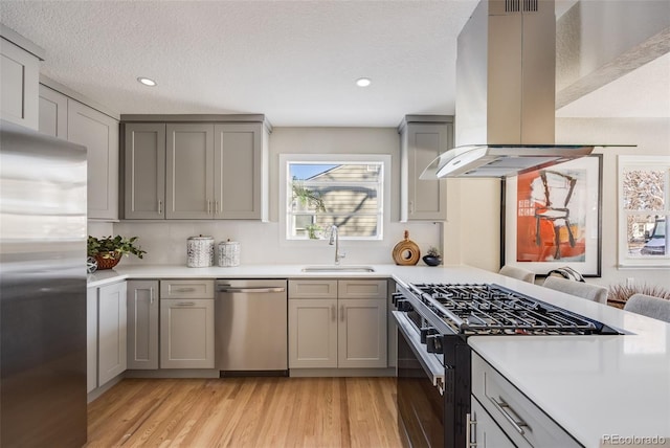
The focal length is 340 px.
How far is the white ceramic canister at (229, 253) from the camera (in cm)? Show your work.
Edges: (228, 239), (228, 267)
Real size ≈ 27.0 cm
Apparent size = 267 - 239 = 28 px
Distance from the camera = focal length * real size / apparent size = 340 * 27.0 / 28 = 327.9 cm
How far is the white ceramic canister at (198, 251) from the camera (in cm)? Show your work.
Edges: (200, 234), (200, 267)
Real size ≈ 31.8 cm
Apparent size = 267 - 234 = 33 px
Distance from the camera = focal length * real size / apparent size = 340 * 31.8 / 33 = 327.6 cm
